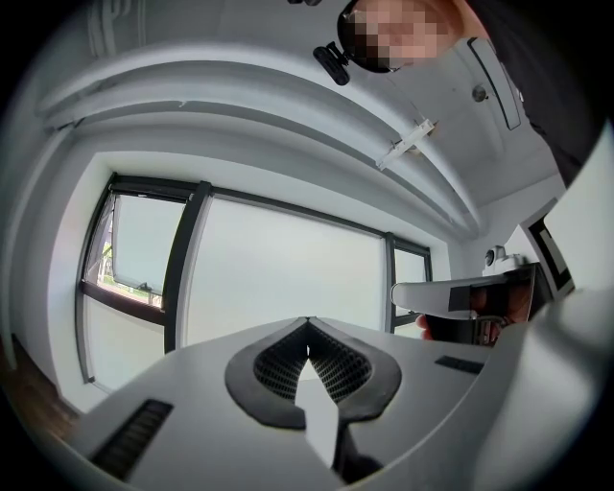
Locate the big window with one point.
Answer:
(287, 278)

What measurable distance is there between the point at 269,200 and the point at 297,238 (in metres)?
0.34

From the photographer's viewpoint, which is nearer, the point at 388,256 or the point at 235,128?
the point at 235,128

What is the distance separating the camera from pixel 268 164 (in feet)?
2.34

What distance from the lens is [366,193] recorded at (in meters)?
0.95

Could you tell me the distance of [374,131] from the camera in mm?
647

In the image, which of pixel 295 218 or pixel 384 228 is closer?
pixel 295 218

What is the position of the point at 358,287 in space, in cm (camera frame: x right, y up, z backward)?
(42.6, -34.3, -115.3)

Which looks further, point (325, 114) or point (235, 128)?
point (235, 128)

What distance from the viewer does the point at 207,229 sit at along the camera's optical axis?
2.753 feet

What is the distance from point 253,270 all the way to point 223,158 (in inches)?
26.84

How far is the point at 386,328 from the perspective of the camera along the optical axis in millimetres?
1129

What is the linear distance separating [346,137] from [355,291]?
3.569 ft

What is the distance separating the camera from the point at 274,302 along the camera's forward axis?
0.90m

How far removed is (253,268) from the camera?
902 millimetres

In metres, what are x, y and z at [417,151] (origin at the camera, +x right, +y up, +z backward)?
(0.766, 0.658, -0.755)

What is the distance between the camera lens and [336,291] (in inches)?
42.24

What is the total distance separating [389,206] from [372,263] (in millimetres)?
527
